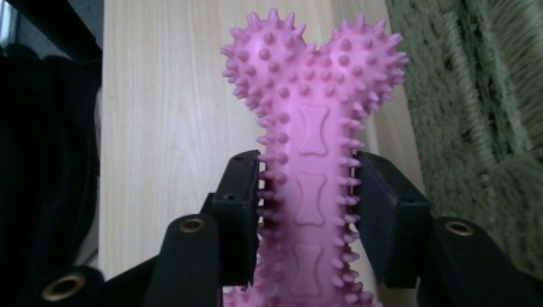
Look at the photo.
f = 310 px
Out of the basket located at <501, 117> and the spot at pixel <117, 190>, the one further from the camera is the spot at pixel <117, 190>.
From the viewpoint of this photo, the pink bone toy located at <313, 152> is 78mm away.
The straight-line distance between the pink bone toy located at <313, 152> and the spot at pixel <137, 196> is 195mm.
The 3D distance between the basket located at <501, 117> and the spot at pixel <117, 190> comes to 245mm.
The camera sees the spot at pixel <471, 171> at a depth of 145mm.
